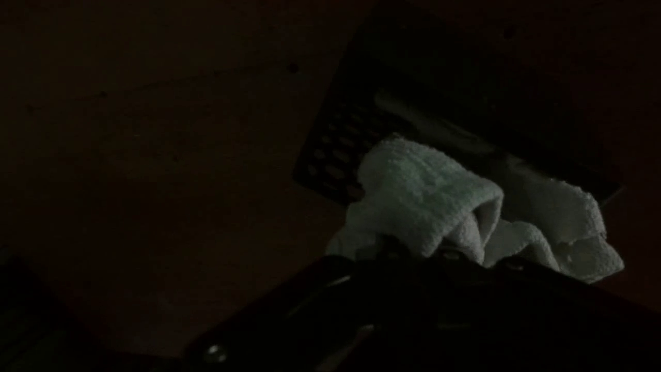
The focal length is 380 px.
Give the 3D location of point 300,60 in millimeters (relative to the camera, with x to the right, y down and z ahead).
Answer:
(-26, -101, 300)

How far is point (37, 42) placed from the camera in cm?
34.7

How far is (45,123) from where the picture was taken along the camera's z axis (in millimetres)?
406

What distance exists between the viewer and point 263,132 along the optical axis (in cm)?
34.9

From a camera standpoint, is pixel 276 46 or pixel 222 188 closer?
pixel 276 46

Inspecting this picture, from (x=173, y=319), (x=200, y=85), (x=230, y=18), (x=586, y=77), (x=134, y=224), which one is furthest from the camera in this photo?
(x=173, y=319)

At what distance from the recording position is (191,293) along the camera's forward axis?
53.9 centimetres

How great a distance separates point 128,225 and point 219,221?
0.14 m

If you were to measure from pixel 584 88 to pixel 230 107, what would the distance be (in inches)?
10.96

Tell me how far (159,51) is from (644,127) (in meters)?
0.38

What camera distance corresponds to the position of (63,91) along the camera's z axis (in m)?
0.37

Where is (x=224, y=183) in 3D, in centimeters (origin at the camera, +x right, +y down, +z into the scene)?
(-11.3, -0.4, 39.9)

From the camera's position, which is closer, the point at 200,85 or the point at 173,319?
the point at 200,85

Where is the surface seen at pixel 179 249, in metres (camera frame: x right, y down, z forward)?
(-0.196, 0.079, 0.485)

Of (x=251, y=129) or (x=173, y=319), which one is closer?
(x=251, y=129)

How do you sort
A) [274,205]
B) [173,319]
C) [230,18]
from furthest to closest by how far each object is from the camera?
[173,319] → [274,205] → [230,18]

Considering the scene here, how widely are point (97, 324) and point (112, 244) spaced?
25.0 cm

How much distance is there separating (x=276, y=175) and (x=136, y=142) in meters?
0.15

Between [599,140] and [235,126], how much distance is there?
0.982 ft

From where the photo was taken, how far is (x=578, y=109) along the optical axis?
273 mm

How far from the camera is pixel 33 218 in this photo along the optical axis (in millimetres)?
522

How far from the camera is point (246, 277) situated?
19.21 inches

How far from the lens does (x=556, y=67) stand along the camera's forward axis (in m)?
0.26
